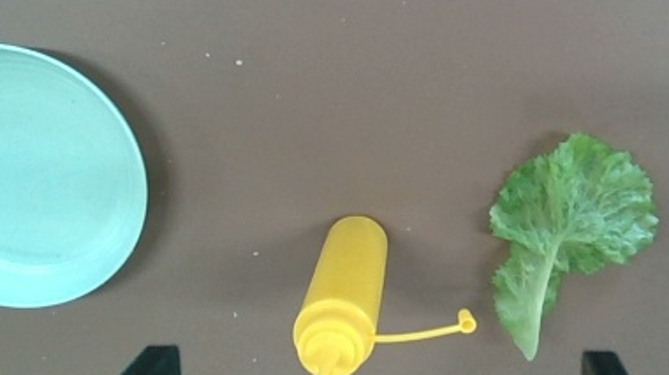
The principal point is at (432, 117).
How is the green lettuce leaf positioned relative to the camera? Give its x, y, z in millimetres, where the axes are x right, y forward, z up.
[105, 503, -69]
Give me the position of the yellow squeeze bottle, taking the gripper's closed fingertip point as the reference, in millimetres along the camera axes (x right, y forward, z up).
[-43, 215, -56]
